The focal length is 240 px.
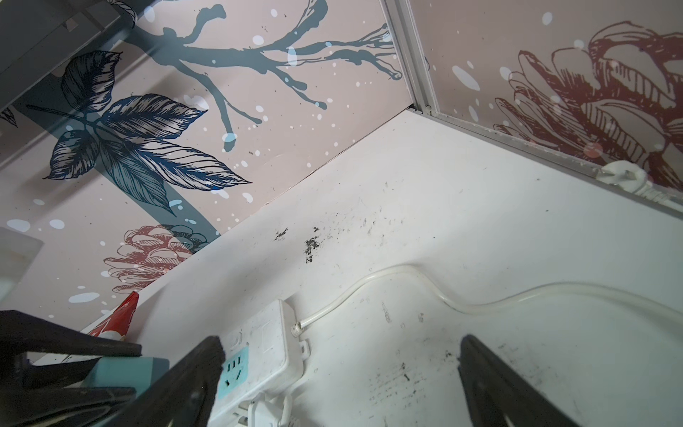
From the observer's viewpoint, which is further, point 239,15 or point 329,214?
point 239,15

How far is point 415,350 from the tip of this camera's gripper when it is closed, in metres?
0.135

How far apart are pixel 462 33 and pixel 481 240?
292mm

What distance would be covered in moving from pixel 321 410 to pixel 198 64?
0.539 m

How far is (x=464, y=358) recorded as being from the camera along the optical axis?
0.291 feet

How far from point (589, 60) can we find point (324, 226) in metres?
0.337

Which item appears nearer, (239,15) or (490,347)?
(490,347)

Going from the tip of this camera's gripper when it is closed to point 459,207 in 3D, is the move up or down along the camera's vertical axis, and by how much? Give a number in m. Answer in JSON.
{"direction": "up", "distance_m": 0.053}

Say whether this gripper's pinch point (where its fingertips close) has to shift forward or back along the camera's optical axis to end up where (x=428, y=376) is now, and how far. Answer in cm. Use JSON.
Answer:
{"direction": "forward", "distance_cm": 8.7}

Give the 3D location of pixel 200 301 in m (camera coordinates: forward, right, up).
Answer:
(0.409, -0.239, -0.148)

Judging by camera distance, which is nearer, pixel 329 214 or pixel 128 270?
pixel 329 214

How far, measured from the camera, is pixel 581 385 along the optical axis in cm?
14.1

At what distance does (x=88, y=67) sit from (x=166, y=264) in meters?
0.410

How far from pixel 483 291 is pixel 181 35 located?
22.68 inches

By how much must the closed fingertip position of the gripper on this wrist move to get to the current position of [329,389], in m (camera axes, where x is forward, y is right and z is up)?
(0.117, -0.009, -0.098)

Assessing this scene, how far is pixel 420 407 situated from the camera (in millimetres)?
172

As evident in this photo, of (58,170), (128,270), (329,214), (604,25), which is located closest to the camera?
(604,25)

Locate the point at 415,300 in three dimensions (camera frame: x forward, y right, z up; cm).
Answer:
(22.6, 7.1, -8.1)

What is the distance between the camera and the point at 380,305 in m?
0.241

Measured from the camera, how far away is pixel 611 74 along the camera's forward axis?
8.35 inches

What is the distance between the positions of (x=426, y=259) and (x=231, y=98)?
46.5 cm

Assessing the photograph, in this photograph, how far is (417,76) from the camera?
1.679 feet

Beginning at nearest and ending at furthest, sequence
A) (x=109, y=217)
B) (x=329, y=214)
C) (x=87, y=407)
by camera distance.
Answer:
1. (x=87, y=407)
2. (x=329, y=214)
3. (x=109, y=217)

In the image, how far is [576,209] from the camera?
210 millimetres

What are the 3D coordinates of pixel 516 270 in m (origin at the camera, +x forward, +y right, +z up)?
(0.200, 0.147, -0.048)

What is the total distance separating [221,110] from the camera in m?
0.488

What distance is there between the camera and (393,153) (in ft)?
1.389
